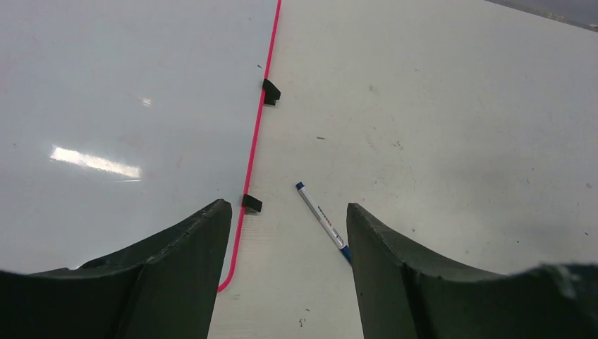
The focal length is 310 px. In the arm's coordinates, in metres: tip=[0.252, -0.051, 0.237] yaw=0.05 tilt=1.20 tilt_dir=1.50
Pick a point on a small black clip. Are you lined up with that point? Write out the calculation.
Small black clip: pixel (273, 93)
Going straight down, the gripper lands at: (240, 240)
Gap right in the picture ≈ 0.031 m
Gap up in the picture ≈ 0.190 m
Picture right, in the arm's axes = (cos(yaw), sin(yaw)) = (cos(0.05), sin(0.05)) = (0.999, 0.050)
Picture up, in the arm's axes = (-sin(yaw), cos(yaw)) = (-0.050, 0.999)
Move = gap right · picture right + gap up · picture up = 0.031 · (0.999, 0.050) + 0.190 · (-0.050, 0.999) = (0.021, 0.191) m
Goal = tip + move = (0.252, -0.051) + (0.021, 0.191) = (0.273, 0.140) m
Length of the move = √(0.021² + 0.191²) = 0.192 m
Lined up (within 0.02 m)? 0.192 ≥ 0.02, so no
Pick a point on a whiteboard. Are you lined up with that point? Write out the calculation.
Whiteboard: pixel (98, 114)
Going straight down, the gripper lands at: (240, 240)
Gap right in the picture ≈ -0.154 m
Gap up in the picture ≈ 0.118 m
Picture right, in the arm's axes = (cos(yaw), sin(yaw)) = (cos(0.05), sin(0.05)) = (0.999, 0.050)
Picture up, in the arm's axes = (-sin(yaw), cos(yaw)) = (-0.050, 0.999)
Move = gap right · picture right + gap up · picture up = -0.154 · (0.999, 0.050) + 0.118 · (-0.050, 0.999) = (-0.160, 0.110) m
Goal = tip + move = (0.252, -0.051) + (-0.160, 0.110) = (0.092, 0.059) m
Length of the move = √((-0.160)² + 0.110²) = 0.194 m
Lined up (within 0.02 m)? 0.194 ≥ 0.02, so no
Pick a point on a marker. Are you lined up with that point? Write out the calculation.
Marker: pixel (314, 207)
Going straight down, the gripper lands at: (240, 240)
Gap right in the picture ≈ 0.094 m
Gap up in the picture ≈ 0.045 m
Picture right, in the arm's axes = (cos(yaw), sin(yaw)) = (cos(0.05), sin(0.05)) = (0.999, 0.050)
Picture up, in the arm's axes = (-sin(yaw), cos(yaw)) = (-0.050, 0.999)
Move = gap right · picture right + gap up · picture up = 0.094 · (0.999, 0.050) + 0.045 · (-0.050, 0.999) = (0.092, 0.050) m
Goal = tip + move = (0.252, -0.051) + (0.092, 0.050) = (0.344, -0.001) m
Length of the move = √(0.092² + 0.050²) = 0.105 m
Lined up (within 0.02 m)? 0.105 ≥ 0.02, so no
